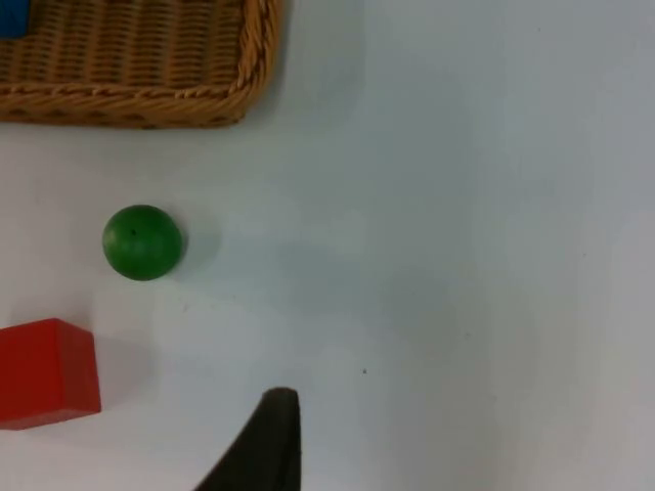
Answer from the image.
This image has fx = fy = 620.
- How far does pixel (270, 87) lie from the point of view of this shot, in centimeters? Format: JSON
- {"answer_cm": 42.0}
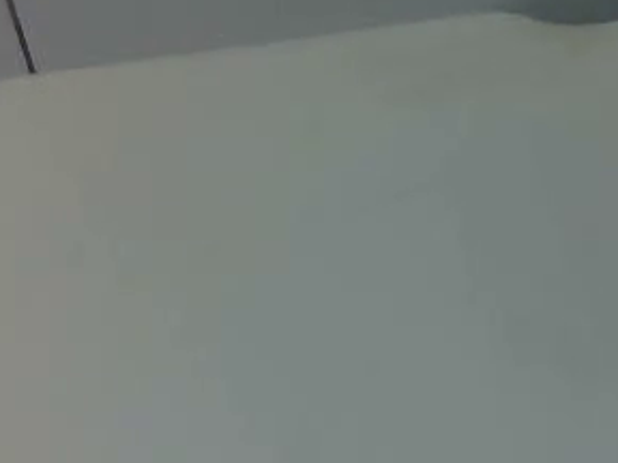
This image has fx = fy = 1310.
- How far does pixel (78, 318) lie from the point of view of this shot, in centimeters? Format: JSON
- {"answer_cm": 62.8}
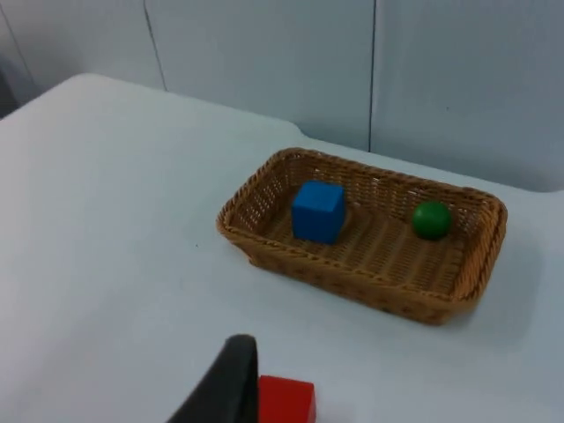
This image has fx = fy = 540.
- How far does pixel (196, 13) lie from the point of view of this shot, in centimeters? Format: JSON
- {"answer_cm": 84.8}
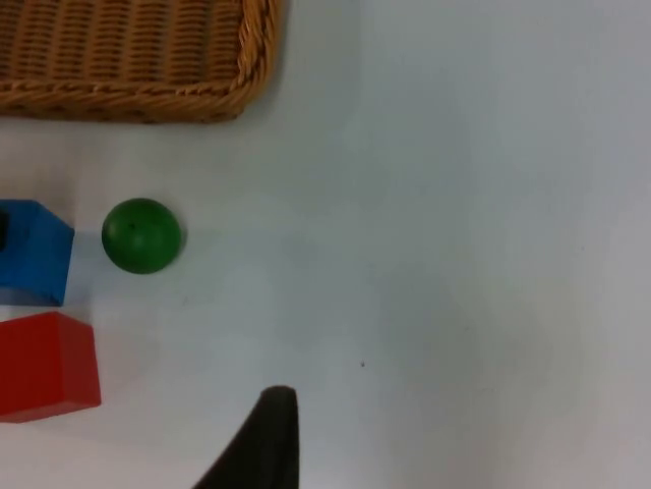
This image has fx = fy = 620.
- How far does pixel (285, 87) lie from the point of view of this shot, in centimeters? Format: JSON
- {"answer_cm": 41.8}
